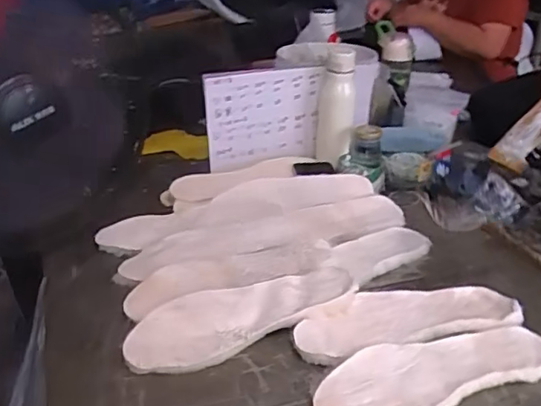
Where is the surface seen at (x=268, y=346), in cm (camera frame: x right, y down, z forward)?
(-0.2, 16.7, 64.9)

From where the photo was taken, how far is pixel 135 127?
124.9 cm

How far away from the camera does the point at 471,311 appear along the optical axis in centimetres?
68.0

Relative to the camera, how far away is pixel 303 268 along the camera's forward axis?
2.404 ft

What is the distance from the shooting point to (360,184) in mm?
939

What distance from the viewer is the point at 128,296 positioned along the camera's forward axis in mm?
695

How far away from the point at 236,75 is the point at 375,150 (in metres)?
0.275

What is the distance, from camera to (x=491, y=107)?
49.81 inches

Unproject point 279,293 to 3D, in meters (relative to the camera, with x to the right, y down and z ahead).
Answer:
(0.011, 0.111, 0.688)

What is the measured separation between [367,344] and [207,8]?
176.7 cm

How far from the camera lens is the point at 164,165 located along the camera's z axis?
112.4cm

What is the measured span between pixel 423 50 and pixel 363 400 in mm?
1392

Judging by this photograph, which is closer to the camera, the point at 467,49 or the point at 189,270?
the point at 189,270

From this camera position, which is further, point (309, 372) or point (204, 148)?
point (204, 148)

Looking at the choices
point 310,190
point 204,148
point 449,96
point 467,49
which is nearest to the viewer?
point 310,190

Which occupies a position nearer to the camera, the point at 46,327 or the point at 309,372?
the point at 309,372

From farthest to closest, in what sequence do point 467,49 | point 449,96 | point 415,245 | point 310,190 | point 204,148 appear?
point 467,49, point 204,148, point 449,96, point 310,190, point 415,245

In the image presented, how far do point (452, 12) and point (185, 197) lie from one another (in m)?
1.135

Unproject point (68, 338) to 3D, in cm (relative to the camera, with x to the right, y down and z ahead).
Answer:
(-24.1, 16.2, 66.8)

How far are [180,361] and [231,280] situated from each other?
137mm

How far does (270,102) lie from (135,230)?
33.8 cm

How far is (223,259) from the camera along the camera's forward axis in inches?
30.10

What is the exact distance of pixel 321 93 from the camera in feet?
3.284
